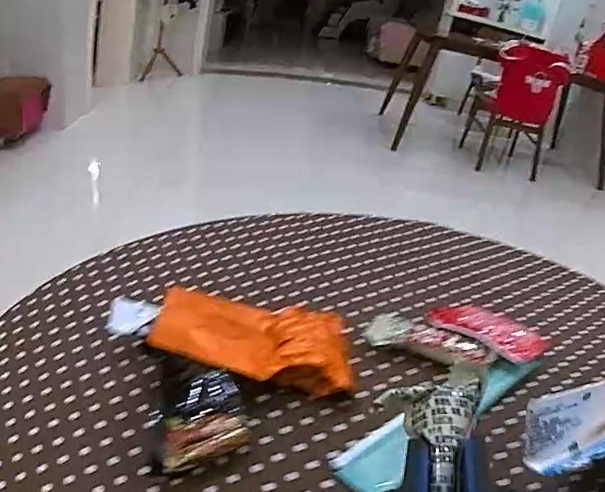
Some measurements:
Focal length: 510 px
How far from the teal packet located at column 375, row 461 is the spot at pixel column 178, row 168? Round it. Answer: The spot at pixel column 178, row 168 and the teal packet located at column 375, row 461 sit about 8 feet from each other.
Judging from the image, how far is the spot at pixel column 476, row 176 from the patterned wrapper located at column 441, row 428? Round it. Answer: The distance separating the spot at pixel column 476, row 176 and the patterned wrapper located at column 441, row 428 is roughly 10 feet.
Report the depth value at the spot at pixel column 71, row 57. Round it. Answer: From the lens, the spot at pixel column 71, row 57 is about 9 feet away.
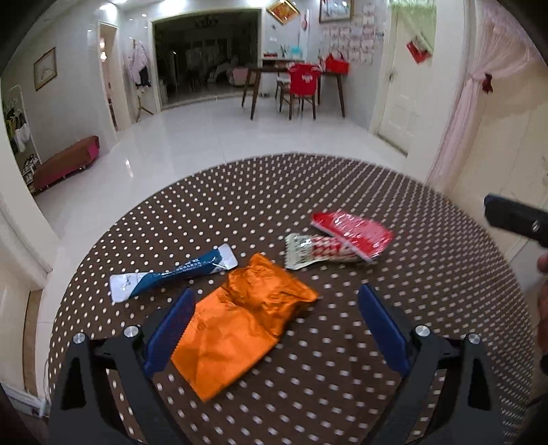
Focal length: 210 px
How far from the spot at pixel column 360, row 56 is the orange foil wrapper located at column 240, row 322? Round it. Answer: The orange foil wrapper located at column 240, row 322 and the spot at pixel column 360, row 56 sit about 11 feet from each other.
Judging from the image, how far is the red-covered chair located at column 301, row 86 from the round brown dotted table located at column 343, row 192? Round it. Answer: The distance separating the red-covered chair located at column 301, row 86 and the round brown dotted table located at column 343, row 192 is roughly 9 feet.
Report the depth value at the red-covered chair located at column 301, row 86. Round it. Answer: From the lens, the red-covered chair located at column 301, row 86 is about 7 feet away.
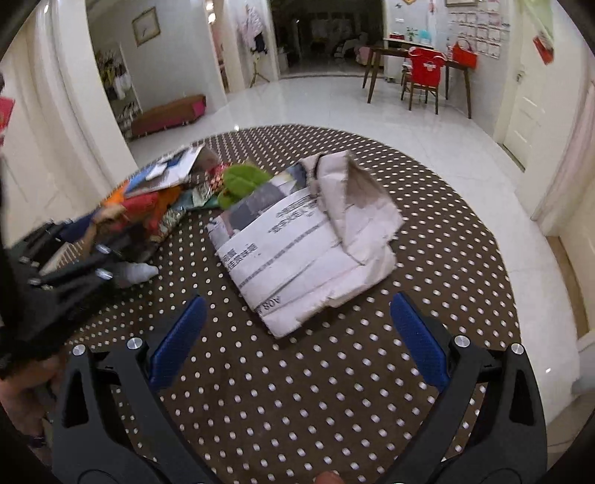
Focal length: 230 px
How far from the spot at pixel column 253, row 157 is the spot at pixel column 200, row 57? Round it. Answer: The spot at pixel column 200, row 57 and the spot at pixel column 253, row 157 sit about 11 feet from each other.
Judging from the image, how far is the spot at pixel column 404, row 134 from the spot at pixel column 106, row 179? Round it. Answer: The distance separating the spot at pixel column 404, row 134 and the spot at pixel column 106, row 179 is roughly 8 feet.
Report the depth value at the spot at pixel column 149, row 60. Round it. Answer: From the lens, the spot at pixel column 149, row 60 is about 7 feet away.
